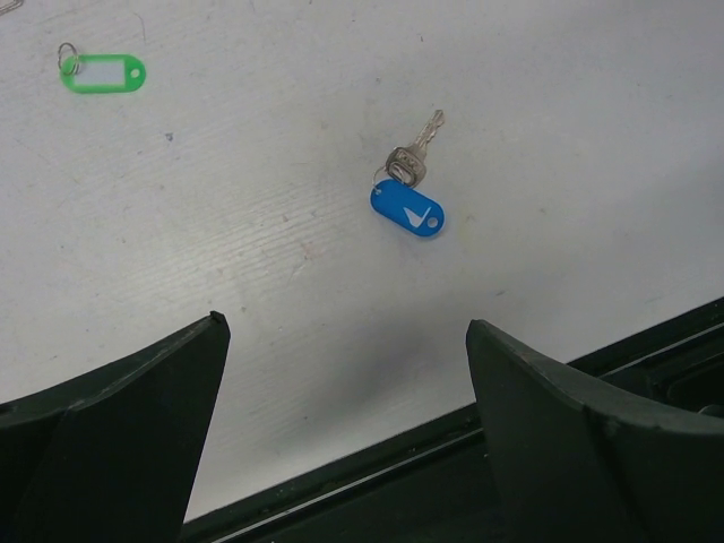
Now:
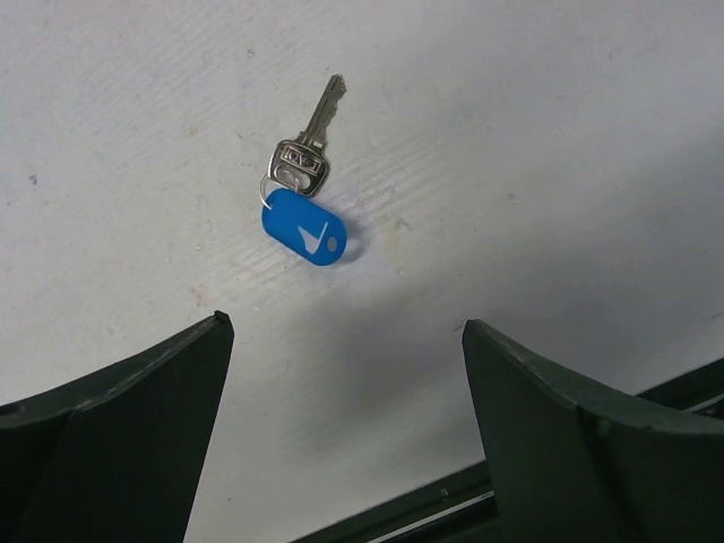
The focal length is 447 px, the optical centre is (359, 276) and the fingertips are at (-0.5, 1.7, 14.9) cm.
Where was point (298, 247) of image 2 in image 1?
[402, 221]
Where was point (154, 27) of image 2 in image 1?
[303, 44]
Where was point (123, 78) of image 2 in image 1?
[270, 75]
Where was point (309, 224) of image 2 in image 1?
[414, 206]
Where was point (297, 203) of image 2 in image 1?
[404, 191]
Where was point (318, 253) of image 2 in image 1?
[420, 227]
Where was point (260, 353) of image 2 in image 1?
[350, 301]
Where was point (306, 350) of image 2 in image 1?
[386, 301]
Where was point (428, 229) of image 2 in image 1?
[489, 224]
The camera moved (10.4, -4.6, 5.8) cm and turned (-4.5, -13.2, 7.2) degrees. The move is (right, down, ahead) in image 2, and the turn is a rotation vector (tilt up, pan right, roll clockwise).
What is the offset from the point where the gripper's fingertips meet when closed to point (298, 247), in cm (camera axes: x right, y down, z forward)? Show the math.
Match in image 1: (402, 221)
Lens distortion: small
Without the rotation = (402, 221) rotated by (4.5, 13.2, -7.2) degrees = (501, 169)
Disparity in x = 501 - 298 = 203 px
Pixels from centre = 501 - 359 = 142 px
Depth = (focal length · move right - pixels from centre · move ahead) / disparity = (447 · 10.4 - 142 · 5.8) / 203 = (4648.8 - 823.6) / 203 = 3825.2 / 203 = 18.8 cm
Right of the camera = (x - centre x) · depth / focal length = (298 - 359) · 18.8 / 447 = -2.6 cm
Down from the camera = (y - centre y) · depth / focal length = (247 - 276) · 18.8 / 447 = -1.2 cm
Offset = (right, down, depth) - fingertips = (-2.6, -1.2, 18.8) - (-0.5, 1.7, 14.9) = (-2.1, -2.9, 3.9) cm
Would closing now pinch that exact spot? no
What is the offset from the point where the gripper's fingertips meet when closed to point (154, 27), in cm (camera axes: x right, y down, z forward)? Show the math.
Match in image 1: (303, 44)
Lens distortion: small
Without the rotation = (303, 44) rotated by (4.5, 13.2, -7.2) degrees = (374, 3)
Disparity in x = 374 - 154 = 220 px
Pixels from centre = 374 - 359 = 15 px
Depth = (focal length · move right - pixels from centre · move ahead) / disparity = (447 · 10.4 - 15 · 5.8) / 220 = (4648.8 - 87) / 220 = 4561.8 / 220 = 20.7 cm
Right of the camera ≈ -9.7 cm
Down from the camera ≈ -11.7 cm
Offset = (right, down, depth) - fingertips = (-9.7, -11.7, 20.7) - (-0.5, 1.7, 14.9) = (-9.2, -13.4, 5.8) cm
Would closing now pinch that exact spot? no
